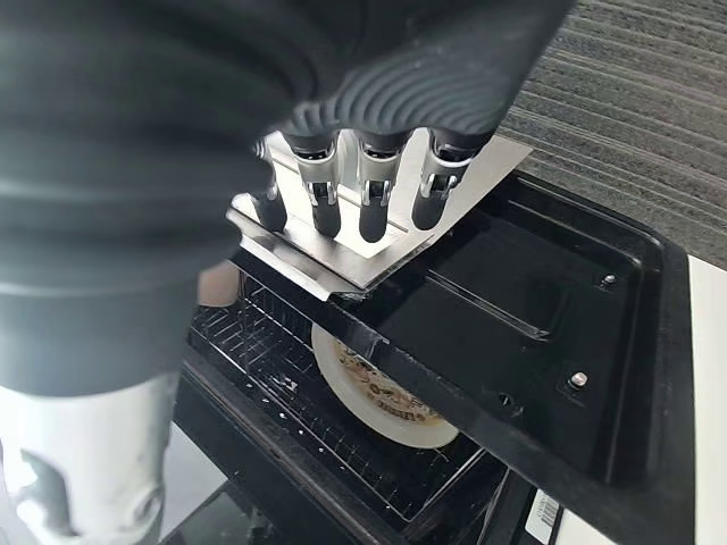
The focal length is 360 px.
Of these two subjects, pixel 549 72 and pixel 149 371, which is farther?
pixel 549 72

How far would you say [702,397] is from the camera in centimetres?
31.6

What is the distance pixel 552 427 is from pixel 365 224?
126 mm

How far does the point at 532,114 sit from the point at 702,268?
0.32m

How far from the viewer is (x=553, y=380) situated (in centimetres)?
17.4

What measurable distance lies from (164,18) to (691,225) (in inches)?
27.66

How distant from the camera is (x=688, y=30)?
1.389ft

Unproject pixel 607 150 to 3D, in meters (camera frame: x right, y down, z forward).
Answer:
(0.389, -0.209, 0.535)

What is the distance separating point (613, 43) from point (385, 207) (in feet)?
1.79

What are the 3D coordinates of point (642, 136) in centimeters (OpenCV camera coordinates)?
(41.5, -21.6, 50.2)

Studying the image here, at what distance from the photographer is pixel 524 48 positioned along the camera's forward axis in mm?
61

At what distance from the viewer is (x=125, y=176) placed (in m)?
0.04

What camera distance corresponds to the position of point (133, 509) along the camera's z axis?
0.295ft

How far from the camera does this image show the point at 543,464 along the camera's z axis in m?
0.15

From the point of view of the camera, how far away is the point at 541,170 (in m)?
0.60

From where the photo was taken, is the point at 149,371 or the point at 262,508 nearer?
the point at 149,371

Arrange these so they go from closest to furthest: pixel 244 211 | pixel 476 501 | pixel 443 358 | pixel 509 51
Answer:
pixel 509 51 → pixel 443 358 → pixel 244 211 → pixel 476 501

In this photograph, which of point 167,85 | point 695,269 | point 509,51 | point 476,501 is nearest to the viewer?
point 167,85

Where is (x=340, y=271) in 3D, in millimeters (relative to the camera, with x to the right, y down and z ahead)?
(-3, -9, 168)

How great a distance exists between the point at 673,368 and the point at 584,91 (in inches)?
20.19

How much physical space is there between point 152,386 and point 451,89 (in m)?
0.09

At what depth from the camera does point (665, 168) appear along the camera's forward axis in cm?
50.3

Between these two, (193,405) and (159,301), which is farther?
(193,405)
